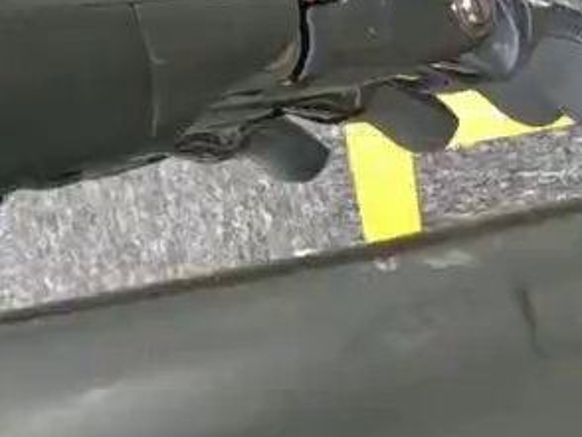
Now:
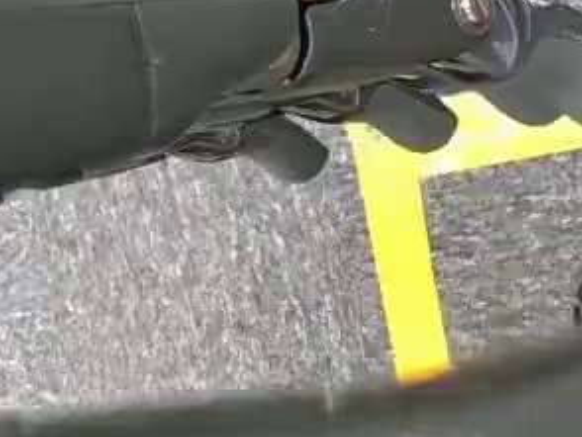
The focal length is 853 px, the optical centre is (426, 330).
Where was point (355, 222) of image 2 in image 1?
[345, 198]
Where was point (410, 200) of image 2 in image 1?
[402, 176]
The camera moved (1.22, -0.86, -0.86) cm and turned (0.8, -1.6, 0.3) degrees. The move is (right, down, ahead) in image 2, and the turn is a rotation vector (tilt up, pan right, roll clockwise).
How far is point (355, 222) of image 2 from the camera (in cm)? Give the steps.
Same point in image 1: (345, 198)
Lens distortion: small
With the camera's turn undone = (345, 198) rotated by (-0.8, 1.6, -0.3) degrees = (368, 211)
Parallax in x = 368 - 355 = 13 px
Pixels from centre = 368 - 426 = -58 px
Depth = (focal length * move right - pixels from centre * move ahead) / parallax = (853 * 1.22 - (-58) * (-0.86)) / 13 = (1040.66 - 49.88) / 13 = 990.78 / 13 = 76.2 cm
